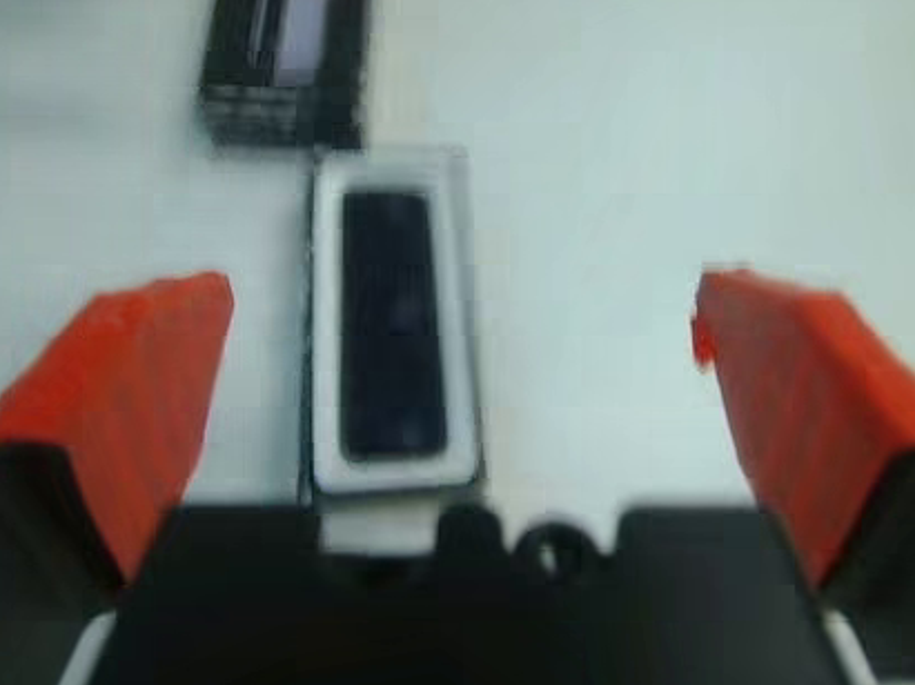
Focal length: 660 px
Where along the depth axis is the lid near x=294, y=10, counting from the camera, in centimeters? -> 22 centimeters
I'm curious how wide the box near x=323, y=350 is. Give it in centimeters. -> 5 centimeters
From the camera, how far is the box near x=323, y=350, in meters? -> 0.18 meters
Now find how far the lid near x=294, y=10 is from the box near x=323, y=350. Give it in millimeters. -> 122 millimeters
